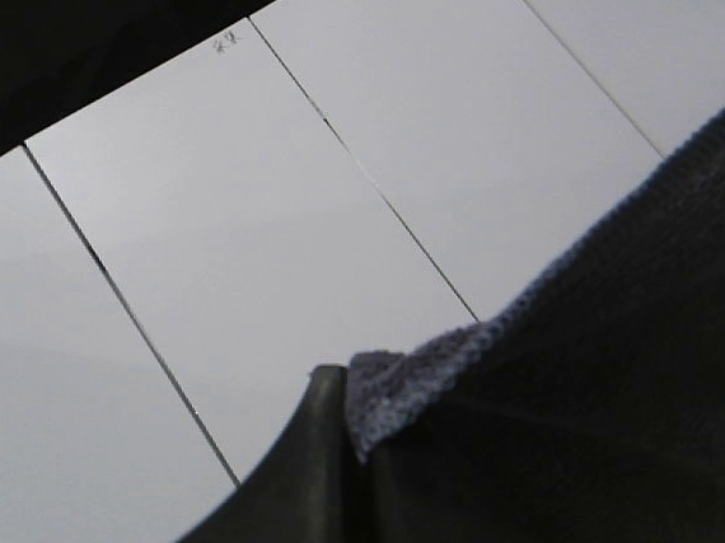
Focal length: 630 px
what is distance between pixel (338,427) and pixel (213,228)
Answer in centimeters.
Around 81.0 centimetres.

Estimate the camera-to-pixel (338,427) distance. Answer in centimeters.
Roughly 9.4 centimetres.

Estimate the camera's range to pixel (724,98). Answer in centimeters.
Depth: 103.9 centimetres.

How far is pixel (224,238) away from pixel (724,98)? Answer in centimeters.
Somewhere around 83.7 centimetres.

